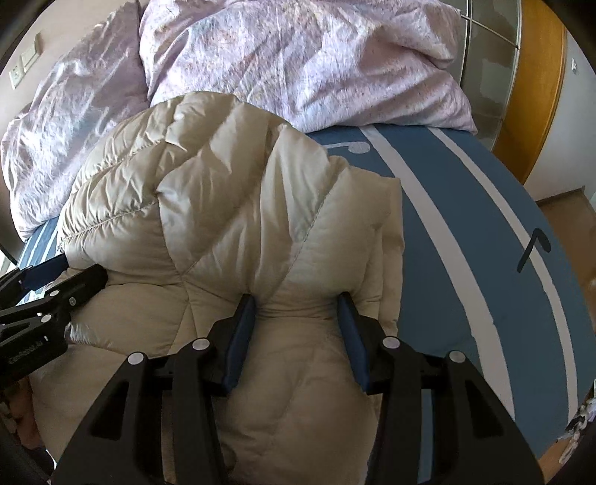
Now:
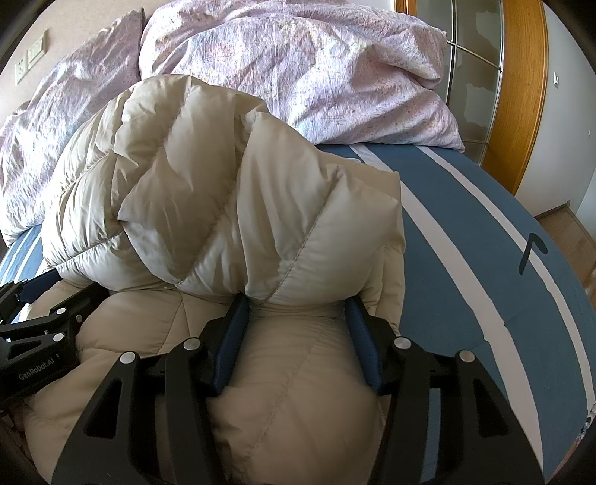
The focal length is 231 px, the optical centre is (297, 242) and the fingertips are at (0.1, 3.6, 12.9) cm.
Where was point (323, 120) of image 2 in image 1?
[332, 103]
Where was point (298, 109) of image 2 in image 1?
[306, 93]
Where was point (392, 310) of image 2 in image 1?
[391, 310]
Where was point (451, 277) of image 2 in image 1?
[448, 274]
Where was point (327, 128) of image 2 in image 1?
[336, 112]
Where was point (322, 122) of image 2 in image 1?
[331, 106]
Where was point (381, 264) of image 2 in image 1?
[380, 262]
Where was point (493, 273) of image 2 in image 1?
[490, 270]
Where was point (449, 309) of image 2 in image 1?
[442, 305]
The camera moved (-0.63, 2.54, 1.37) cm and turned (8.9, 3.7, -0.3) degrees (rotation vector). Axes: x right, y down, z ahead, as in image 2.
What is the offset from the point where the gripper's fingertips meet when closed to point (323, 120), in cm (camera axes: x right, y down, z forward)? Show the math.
Same point in image 1: (332, 103)
Lens distortion: too large to triangulate
Depth by eye ≈ 29.3 cm
Right of the camera ≈ 3.7 cm
Down from the camera ≈ -17.3 cm
Offset = (right, down, depth) - fingertips = (3.7, -17.3, 29.3) - (0.1, 3.6, 12.9) = (3.6, -20.9, 16.4) cm
Between the fingers? no
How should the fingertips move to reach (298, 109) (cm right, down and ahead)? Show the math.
Same point in image 1: (306, 93)
Lens distortion: too large to triangulate
Depth by eye ≈ 28.3 cm
Right of the camera ≈ 0.1 cm
Down from the camera ≈ -18.4 cm
Offset = (right, down, depth) - fingertips = (0.1, -18.4, 28.3) - (0.1, 3.6, 12.9) = (0.0, -22.0, 15.4) cm
Between the fingers? no
